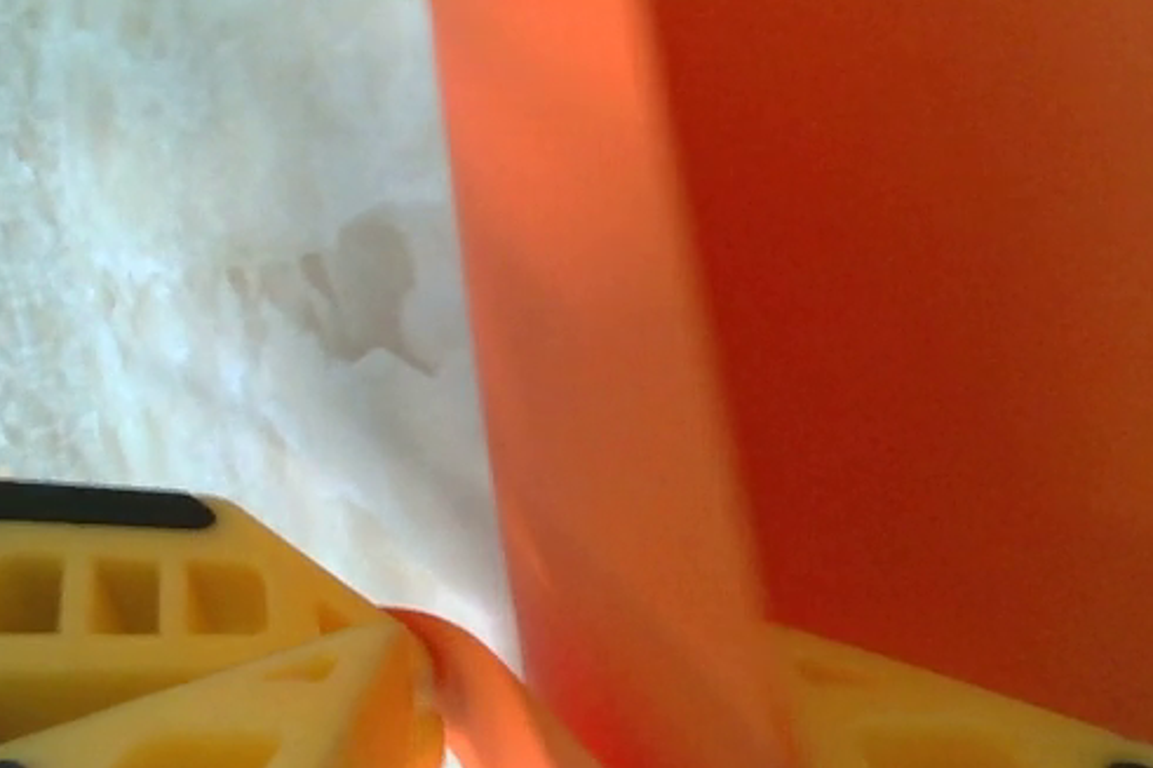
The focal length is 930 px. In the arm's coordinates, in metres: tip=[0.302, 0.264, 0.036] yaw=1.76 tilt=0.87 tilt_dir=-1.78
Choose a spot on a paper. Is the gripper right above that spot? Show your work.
Paper: at (940, 212)
Where the gripper would land: (729, 588)
Gap right in the picture ≈ 0.024 m
Gap up in the picture ≈ 0.045 m
Picture right, in the arm's axes = (cos(yaw), sin(yaw)) = (cos(1.76), sin(1.76)) = (-0.188, 0.982)
Picture up, in the arm's axes = (-sin(yaw), cos(yaw)) = (-0.982, -0.188)
Move = gap right × picture right + gap up × picture up = 0.024 × (-0.188, 0.982) + 0.045 × (-0.982, -0.188) = (-0.049, 0.015) m
New position = tip + move = (0.302, 0.264) + (-0.049, 0.015) = (0.253, 0.279) m
Length of the move = √((-0.049)² + 0.015²) = 0.051 m
Lined up (within 0.02 m)? 0.051 ≥ 0.02, so no
